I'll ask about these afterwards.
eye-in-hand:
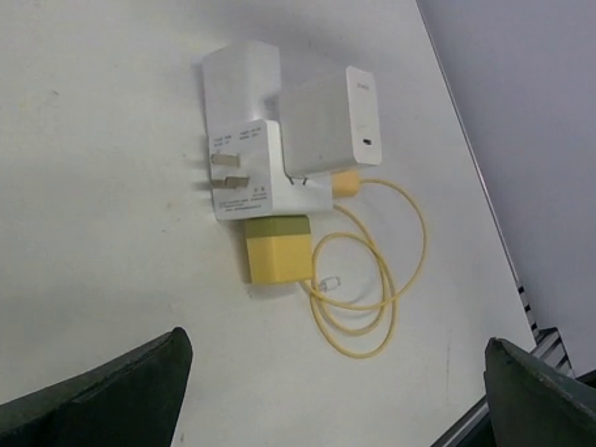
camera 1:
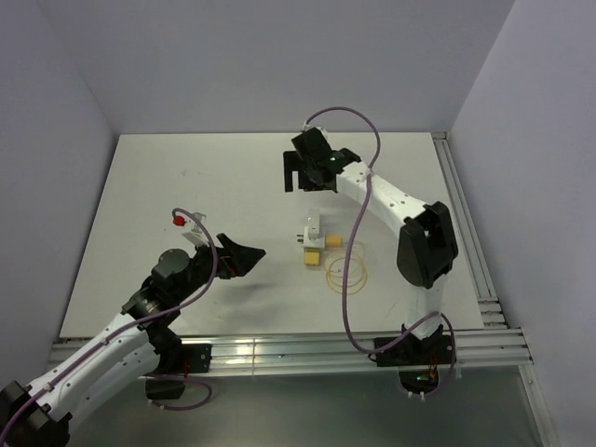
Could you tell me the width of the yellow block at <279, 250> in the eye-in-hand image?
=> The true width of the yellow block at <279, 250> in the eye-in-hand image is 4.4 centimeters.
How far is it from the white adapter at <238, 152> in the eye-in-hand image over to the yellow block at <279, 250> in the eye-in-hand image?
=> distance from the white adapter at <238, 152> in the eye-in-hand image to the yellow block at <279, 250> in the eye-in-hand image is roughly 6.8 centimeters
